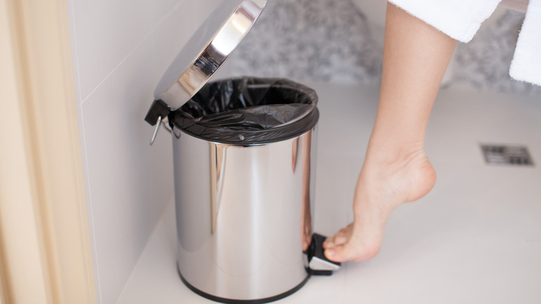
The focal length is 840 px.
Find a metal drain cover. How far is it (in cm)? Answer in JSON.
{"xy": [506, 155], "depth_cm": 158.8}
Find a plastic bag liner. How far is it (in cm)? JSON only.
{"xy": [249, 110], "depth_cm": 114.3}
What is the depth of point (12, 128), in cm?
97.1
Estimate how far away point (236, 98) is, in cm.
128.1
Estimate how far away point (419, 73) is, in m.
1.125
